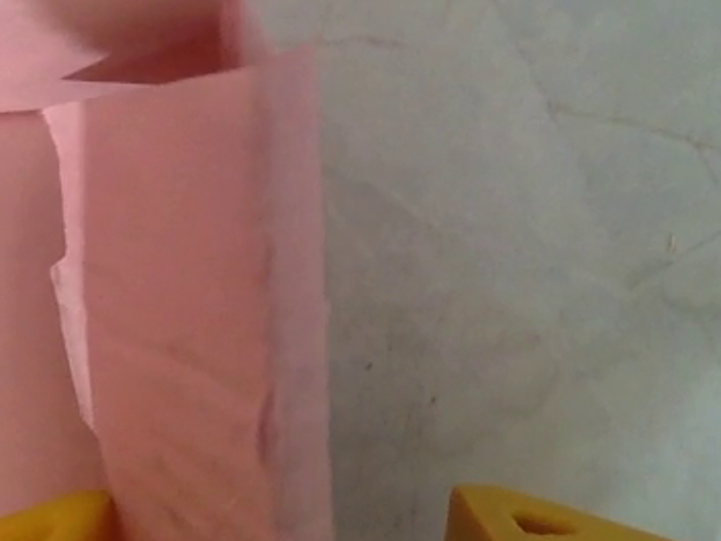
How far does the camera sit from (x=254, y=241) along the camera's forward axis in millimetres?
75

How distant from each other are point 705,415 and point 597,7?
0.050m

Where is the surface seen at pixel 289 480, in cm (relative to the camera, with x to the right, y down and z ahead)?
(-0.7, 2.0, 7.7)

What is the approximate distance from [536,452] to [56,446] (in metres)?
0.060

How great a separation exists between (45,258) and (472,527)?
0.194ft

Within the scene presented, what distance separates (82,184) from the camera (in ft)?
0.296

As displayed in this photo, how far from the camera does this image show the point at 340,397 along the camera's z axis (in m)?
0.100

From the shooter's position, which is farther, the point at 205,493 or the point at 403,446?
the point at 403,446

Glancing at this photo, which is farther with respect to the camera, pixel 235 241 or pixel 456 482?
pixel 456 482

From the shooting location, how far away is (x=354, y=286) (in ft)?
0.321

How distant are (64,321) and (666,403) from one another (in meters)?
0.074

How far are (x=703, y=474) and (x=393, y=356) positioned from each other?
4.0 centimetres

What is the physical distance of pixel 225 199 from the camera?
0.076 meters

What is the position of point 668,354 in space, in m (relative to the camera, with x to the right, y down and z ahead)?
(0.036, 0.010, 0.100)

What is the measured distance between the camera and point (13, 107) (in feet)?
0.312

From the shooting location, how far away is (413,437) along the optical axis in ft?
0.331

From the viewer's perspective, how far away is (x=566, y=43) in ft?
0.310

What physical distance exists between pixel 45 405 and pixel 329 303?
39mm

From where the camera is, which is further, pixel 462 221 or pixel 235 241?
pixel 462 221

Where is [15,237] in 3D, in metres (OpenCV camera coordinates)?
(-0.044, -0.004, 0.097)

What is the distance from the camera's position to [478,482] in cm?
10.2
